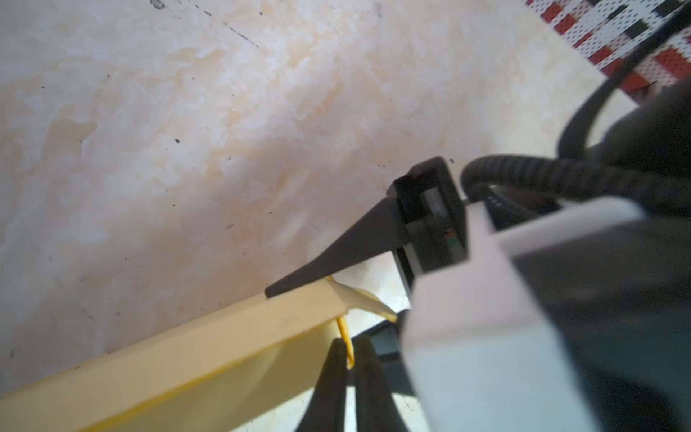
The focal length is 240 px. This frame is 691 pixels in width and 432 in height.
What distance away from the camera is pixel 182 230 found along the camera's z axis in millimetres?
197

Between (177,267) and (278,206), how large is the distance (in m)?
0.089

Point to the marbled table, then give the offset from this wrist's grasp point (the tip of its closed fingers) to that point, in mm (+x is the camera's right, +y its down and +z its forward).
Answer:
[187,130], offset (-143, -119, 120)

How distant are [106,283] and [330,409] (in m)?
0.210

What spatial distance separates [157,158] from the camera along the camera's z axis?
0.669 feet

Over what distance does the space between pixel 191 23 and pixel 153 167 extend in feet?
0.466

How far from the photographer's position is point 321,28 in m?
0.271

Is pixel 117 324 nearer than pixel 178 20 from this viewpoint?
Yes

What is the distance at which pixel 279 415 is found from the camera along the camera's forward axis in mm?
185

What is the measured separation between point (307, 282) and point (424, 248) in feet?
0.189

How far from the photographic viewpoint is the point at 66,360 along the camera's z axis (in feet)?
0.540

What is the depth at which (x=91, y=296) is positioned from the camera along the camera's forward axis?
0.573ft

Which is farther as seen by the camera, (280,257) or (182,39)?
(182,39)

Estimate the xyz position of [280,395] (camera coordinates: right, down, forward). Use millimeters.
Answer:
(-30, 72, 103)

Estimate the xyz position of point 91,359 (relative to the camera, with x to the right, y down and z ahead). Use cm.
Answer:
(-17.9, 9.4, 16.7)

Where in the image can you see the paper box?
(187, 355)

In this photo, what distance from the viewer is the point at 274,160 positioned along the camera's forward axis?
22.7cm

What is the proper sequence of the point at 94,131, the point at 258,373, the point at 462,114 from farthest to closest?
the point at 462,114
the point at 94,131
the point at 258,373

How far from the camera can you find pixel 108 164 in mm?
195
